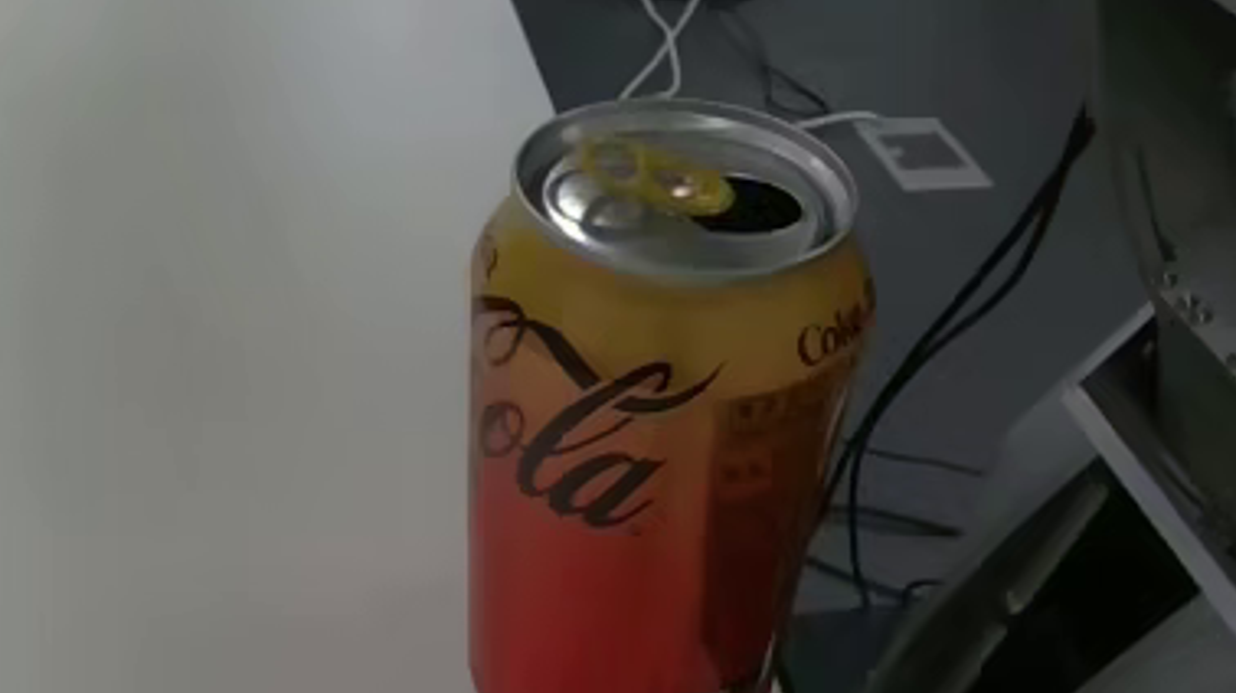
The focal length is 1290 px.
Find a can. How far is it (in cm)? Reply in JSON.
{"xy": [668, 446], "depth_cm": 19.9}
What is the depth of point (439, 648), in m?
0.298
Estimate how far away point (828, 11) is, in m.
2.312
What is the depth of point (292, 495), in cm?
33.4
